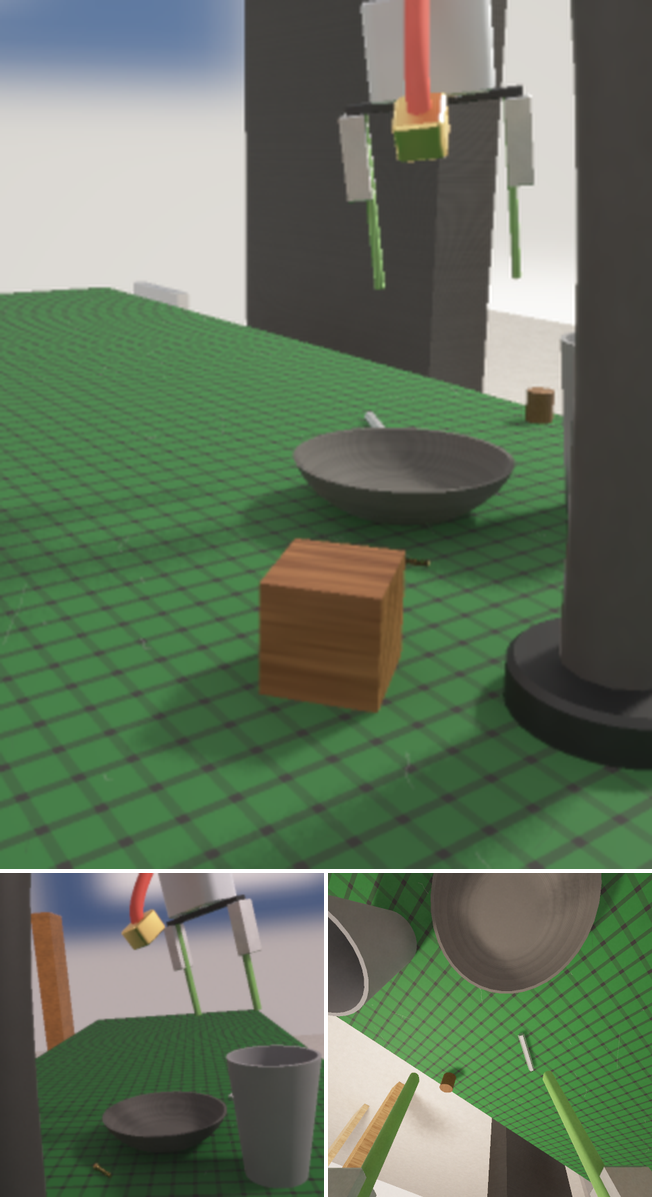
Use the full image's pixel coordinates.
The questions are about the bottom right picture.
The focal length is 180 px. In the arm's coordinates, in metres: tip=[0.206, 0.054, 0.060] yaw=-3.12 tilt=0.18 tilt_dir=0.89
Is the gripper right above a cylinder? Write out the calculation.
Cylinder: pixel (447, 1082)
Going straight down, the gripper lands at: (491, 999)
Gap right in the image: about -0.070 m
Gap up in the image: about -0.145 m
Image right, in the arm's axes = (cos(yaw), sin(yaw)) = (cos(-3.12), sin(-3.12)) = (-1.000, -0.022)
Image up, in the arm's axes = (-sin(yaw), cos(yaw)) = (0.022, -1.000)
Move = gap right * image right + gap up * image up = -0.070 * (-1.000, -0.022) + (-0.145) * (0.022, -1.000) = (0.067, 0.147) m
Target = tip + move = (0.206, 0.054) + (0.067, 0.147) = (0.273, 0.201) m
Distance to move = sqrt(0.067^2 + 0.147^2) = 0.162 m
Lined up (within 0.02 m)? 0.162 >= 0.02, so no
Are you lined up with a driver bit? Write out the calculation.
Driver bit: pixel (526, 1051)
Going straight down, the gripper lands at: (491, 999)
Gap right in the image: about 0.054 m
Gap up in the image: about -0.078 m
Image right, in the arm's axes = (cos(yaw), sin(yaw)) = (cos(-3.12), sin(-3.12)) = (-1.000, -0.022)
Image up, in the arm's axes = (-sin(yaw), cos(yaw)) = (0.022, -1.000)
Move = gap right * image right + gap up * image up = 0.054 * (-1.000, -0.022) + (-0.078) * (0.022, -1.000) = (-0.056, 0.077) m
Target = tip + move = (0.206, 0.054) + (-0.056, 0.077) = (0.150, 0.131) m
Distance to move = sqrt((-0.056)^2 + 0.077^2) = 0.095 m
Lined up (within 0.02 m)? 0.095 >= 0.02, so no
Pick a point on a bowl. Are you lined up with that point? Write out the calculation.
Bowl: pixel (512, 924)
Going straight down, the gripper lands at: (491, 999)
Gap right in the image: about 0.020 m
Gap up in the image: about 0.086 m
Image right, in the arm's axes = (cos(yaw), sin(yaw)) = (cos(-3.12), sin(-3.12)) = (-1.000, -0.022)
Image up, in the arm's axes = (-sin(yaw), cos(yaw)) = (0.022, -1.000)
Move = gap right * image right + gap up * image up = 0.020 * (-1.000, -0.022) + 0.086 * (0.022, -1.000) = (-0.018, -0.086) m
Target = tip + move = (0.206, 0.054) + (-0.018, -0.086) = (0.188, -0.032) m
Distance to move = sqrt((-0.018)^2 + (-0.086)^2) = 0.088 m
Lined up (within 0.02 m)? 0.088 >= 0.02, so no
